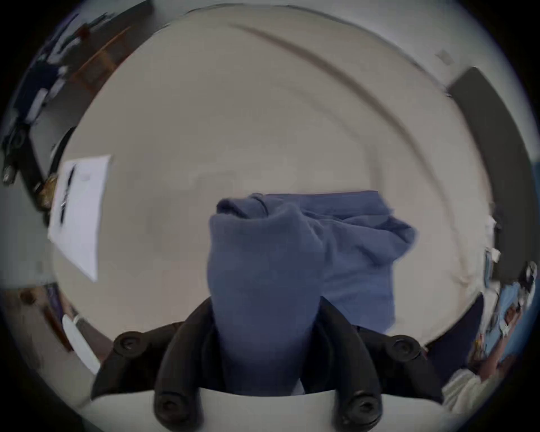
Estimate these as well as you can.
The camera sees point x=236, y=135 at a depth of 185 mm.
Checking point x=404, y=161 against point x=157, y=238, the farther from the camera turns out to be point x=404, y=161.
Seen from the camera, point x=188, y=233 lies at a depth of 164 mm.
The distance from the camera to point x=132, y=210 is 163 mm.
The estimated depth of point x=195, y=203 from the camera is 170 mm.
